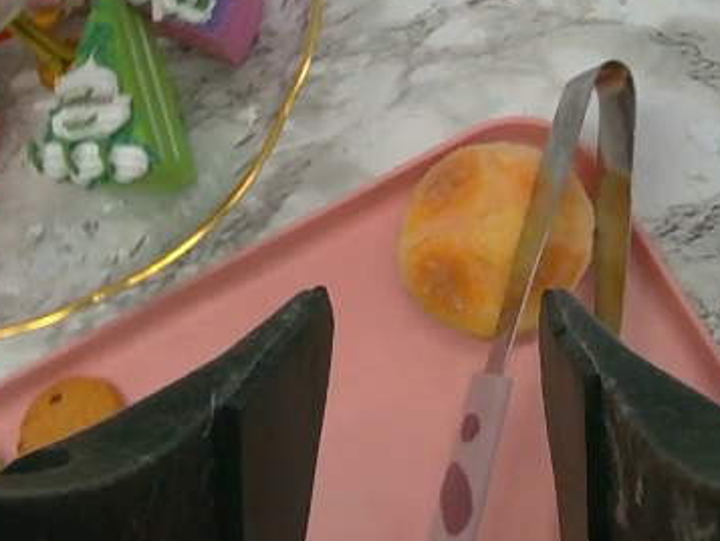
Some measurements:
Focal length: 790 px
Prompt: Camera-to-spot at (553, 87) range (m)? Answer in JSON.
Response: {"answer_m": 0.299}

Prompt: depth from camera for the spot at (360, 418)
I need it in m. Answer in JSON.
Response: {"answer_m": 0.285}

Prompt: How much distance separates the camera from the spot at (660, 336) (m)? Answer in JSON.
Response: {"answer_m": 0.265}

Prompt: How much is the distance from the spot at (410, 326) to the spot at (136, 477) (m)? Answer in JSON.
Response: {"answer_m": 0.220}

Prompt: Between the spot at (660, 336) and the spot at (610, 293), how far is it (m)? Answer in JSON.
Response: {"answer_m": 0.024}

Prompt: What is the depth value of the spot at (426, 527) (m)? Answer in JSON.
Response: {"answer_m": 0.272}

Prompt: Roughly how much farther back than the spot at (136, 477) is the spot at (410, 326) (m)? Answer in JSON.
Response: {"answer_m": 0.216}

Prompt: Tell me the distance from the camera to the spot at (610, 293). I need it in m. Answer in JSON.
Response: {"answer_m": 0.263}

